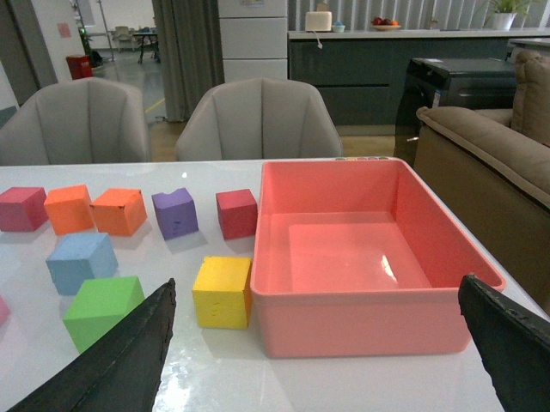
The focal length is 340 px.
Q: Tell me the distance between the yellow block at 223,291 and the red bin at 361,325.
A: about 0.151 metres
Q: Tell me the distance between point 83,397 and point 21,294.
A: about 0.526 metres
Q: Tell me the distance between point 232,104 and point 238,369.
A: about 0.832 metres
